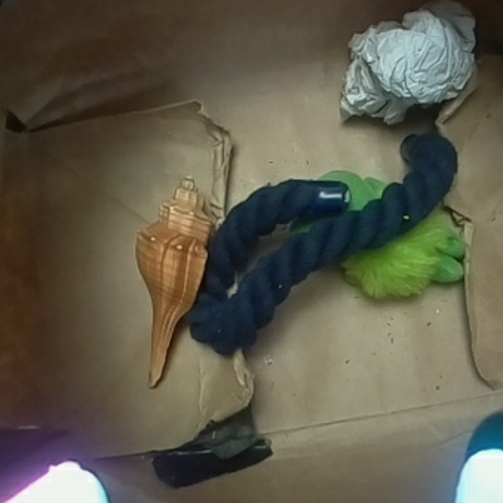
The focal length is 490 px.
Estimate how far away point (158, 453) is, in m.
0.22
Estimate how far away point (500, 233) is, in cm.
22.7
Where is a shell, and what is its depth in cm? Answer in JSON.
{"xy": [172, 244], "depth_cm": 20.0}
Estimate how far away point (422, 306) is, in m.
0.23
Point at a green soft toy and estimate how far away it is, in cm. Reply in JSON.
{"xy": [426, 257], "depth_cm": 19.9}
